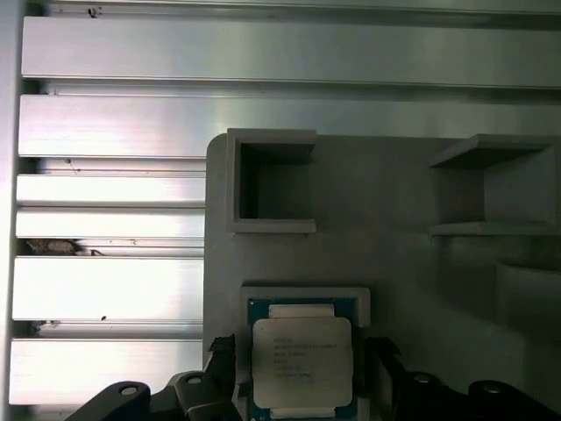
Prompt: If I'm looking through this camera, how far away is the cpu at (x=302, y=361)? Give it in cm. Tell me briefly.
Response: Looks like 14.8 centimeters.

Prompt: Range to the grey fixture tray at (x=394, y=264)? Give it in cm. Tell me briefly.
Response: I'd estimate 16.5 centimeters.

Prompt: Can you tell me whether the spot at (x=141, y=22) or the spot at (x=280, y=381) is closer to the camera? Tell me briefly.
Response: The spot at (x=280, y=381) is closer to the camera.

Prompt: Check if the spot at (x=273, y=153) is closer to camera than the spot at (x=391, y=99). Write 1 for yes and 0 for no.
Response: 1

